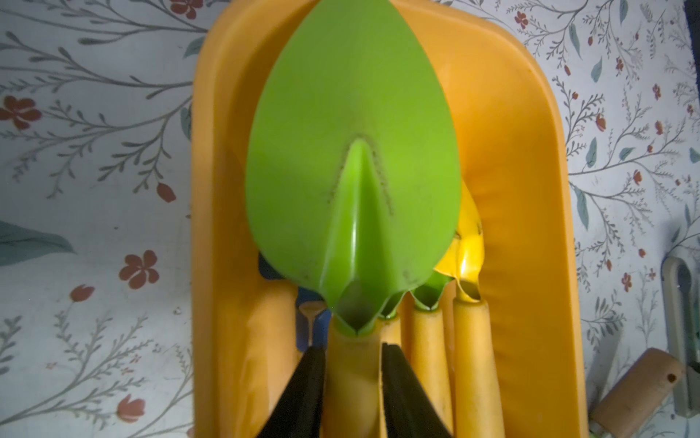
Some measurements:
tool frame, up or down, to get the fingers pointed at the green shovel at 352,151 up
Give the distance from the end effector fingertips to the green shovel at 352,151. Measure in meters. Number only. 0.073
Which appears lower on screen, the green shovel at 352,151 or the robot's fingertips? the robot's fingertips
